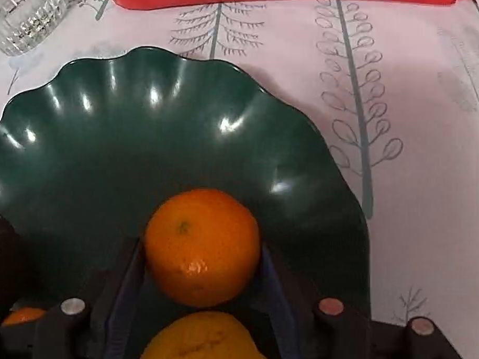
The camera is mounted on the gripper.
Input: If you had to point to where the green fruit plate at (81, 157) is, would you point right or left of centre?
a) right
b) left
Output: b
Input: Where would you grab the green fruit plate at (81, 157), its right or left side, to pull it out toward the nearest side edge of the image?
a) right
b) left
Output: b
